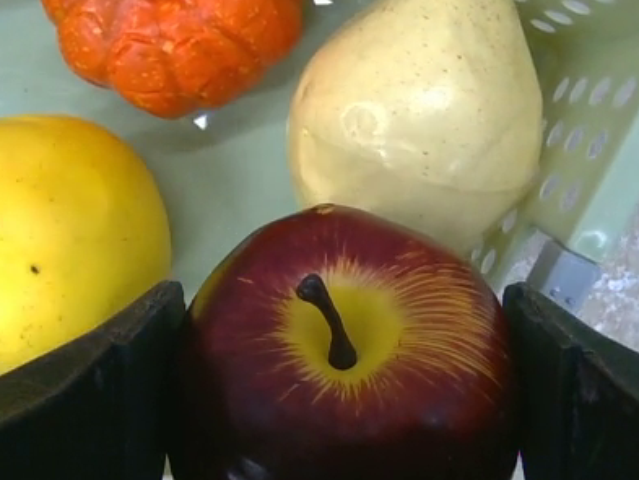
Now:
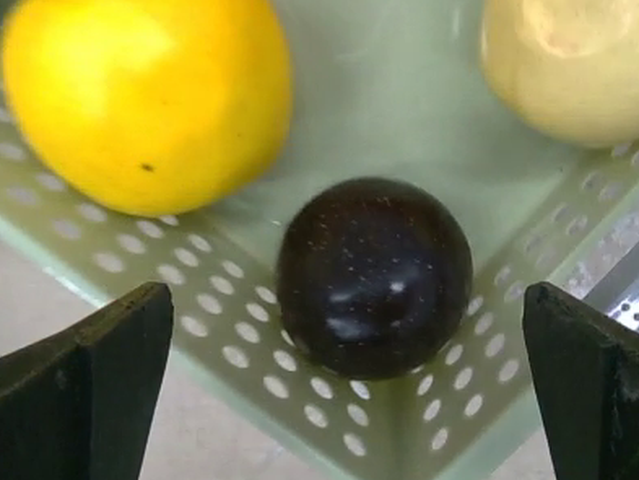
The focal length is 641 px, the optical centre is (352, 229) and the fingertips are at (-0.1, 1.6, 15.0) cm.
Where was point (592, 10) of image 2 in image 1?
[355, 171]
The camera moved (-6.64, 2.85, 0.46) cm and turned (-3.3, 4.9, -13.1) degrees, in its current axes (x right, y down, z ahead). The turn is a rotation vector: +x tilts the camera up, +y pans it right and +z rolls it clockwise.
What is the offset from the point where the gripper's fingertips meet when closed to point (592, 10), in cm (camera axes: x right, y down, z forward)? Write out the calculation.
Same point in image 1: (355, 171)
Lens distortion: small
Without the rotation = (355, 171) rotated by (3.3, -4.9, 13.1) degrees = (318, 130)
Parallax in x = 318 - 592 = -274 px
Pixels from centre = 318 - 352 = -34 px
Depth = (focal length * move right - pixels from centre * move ahead) / parallax = (641 * (-6.64) - (-34) * 0.46) / (-274) = (-4256.24 - (-15.64)) / (-274) = -4240.6 / (-274) = 15.5 cm
Right of the camera = (x - centre x) * depth / focal length = (592 - 352) * 15.5 / 641 = 5.8 cm
Down from the camera = (y - centre y) * depth / focal length = (10 - 229) * 15.5 / 641 = -5.3 cm
Offset = (right, down, depth) - fingertips = (5.8, -5.3, 15.5) - (-0.1, 1.6, 15.0) = (5.9, -6.9, 0.5) cm
Would closing now pinch that exact spot? no
